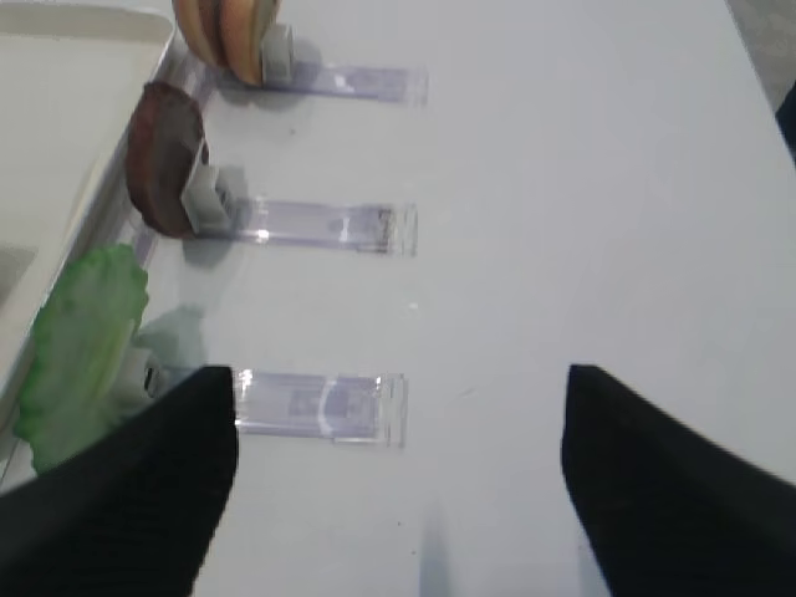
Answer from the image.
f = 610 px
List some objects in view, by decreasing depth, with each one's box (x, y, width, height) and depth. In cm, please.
- clear plastic strip: [216, 61, 213, 46], 48.2 cm
- white tray: [0, 1, 174, 427], 47.2 cm
- toy burger bun: [173, 0, 108, 86], 40.9 cm
- clear plastic strip: [198, 198, 220, 58], 39.8 cm
- clear plastic strip: [164, 368, 244, 80], 32.7 cm
- green toy lettuce: [15, 245, 134, 228], 26.0 cm

